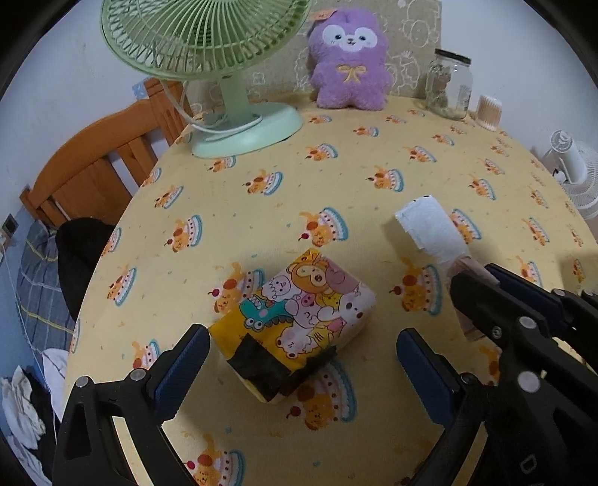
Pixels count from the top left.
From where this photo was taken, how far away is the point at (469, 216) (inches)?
6.5 in
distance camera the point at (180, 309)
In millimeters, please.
143 mm
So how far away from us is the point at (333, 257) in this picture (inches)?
6.1 in
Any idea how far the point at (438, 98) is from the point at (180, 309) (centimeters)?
50.3 cm
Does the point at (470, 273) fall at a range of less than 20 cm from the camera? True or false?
true
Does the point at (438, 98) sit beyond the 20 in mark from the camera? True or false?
false
